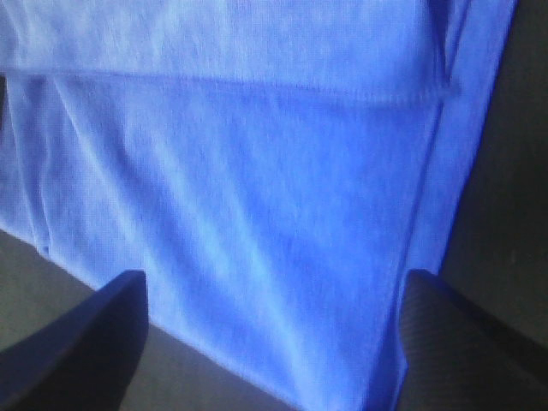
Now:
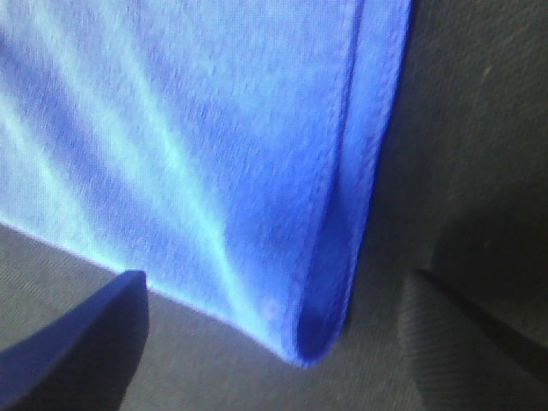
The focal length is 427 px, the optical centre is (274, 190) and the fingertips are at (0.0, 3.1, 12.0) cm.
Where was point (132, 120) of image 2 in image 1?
[226, 235]
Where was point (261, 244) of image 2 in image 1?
[331, 352]
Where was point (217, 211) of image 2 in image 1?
[292, 320]
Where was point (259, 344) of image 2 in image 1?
out of view
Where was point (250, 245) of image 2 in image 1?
[321, 351]
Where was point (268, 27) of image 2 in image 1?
[345, 195]
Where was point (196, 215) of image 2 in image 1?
[273, 319]
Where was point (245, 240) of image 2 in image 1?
[315, 348]
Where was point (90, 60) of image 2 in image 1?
[197, 187]
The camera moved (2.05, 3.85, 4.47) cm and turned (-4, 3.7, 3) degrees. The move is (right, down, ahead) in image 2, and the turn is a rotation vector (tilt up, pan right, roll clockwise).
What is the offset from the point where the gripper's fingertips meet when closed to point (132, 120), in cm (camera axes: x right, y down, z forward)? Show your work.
In image 1: (226, 235)
Lens distortion: small
With the camera's turn undone = (226, 235) rotated by (4, -3.7, -3) degrees = (200, 208)
Disparity in y = 208 - 120 = 88 px
Pixels from centre = 208 - 190 = 18 px
Depth = (focal length · move down - pixels from centre · move ahead) / disparity = (427 · 3.85 - 18 · 4.47) / 88 = (1643.95 - 80.46) / 88 = 1563.49 / 88 = 17.8 cm
Right of the camera = (x - centre x) · depth / focal length = (132 - 274) · 17.8 / 427 = -5.9 cm
Down from the camera = (y - centre y) · depth / focal length = (120 - 190) · 17.8 / 427 = -2.9 cm
Offset = (right, down, depth) - fingertips = (-5.9, -2.9, 17.8) - (0.0, 3.1, 12.0) = (-5.9, -6.0, 5.8) cm
Would the fingertips close on that exact spot? no
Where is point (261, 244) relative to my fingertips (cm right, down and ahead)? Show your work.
In image 1: (331, 352)
Lens distortion: small
With the camera's turn undone = (331, 352) rotated by (4, -3.7, -3) degrees = (310, 315)
Disparity in y = 315 - 244 = 71 px
Pixels from centre = 315 - 190 = 125 px
Depth = (focal length · move down - pixels from centre · move ahead) / disparity = (427 · 3.85 - 125 · 4.47) / 71 = (1643.95 - 558.75) / 71 = 1085.2 / 71 = 15.3 cm
Right of the camera = (x - centre x) · depth / focal length = (261 - 274) · 15.3 / 427 = -0.5 cm
Down from the camera = (y - centre y) · depth / focal length = (244 - 190) · 15.3 / 427 = 1.9 cm
Offset = (right, down, depth) - fingertips = (-0.5, 1.9, 15.3) - (0.0, 3.1, 12.0) = (-0.5, -1.2, 3.3) cm
Would the fingertips close on that exact spot? no
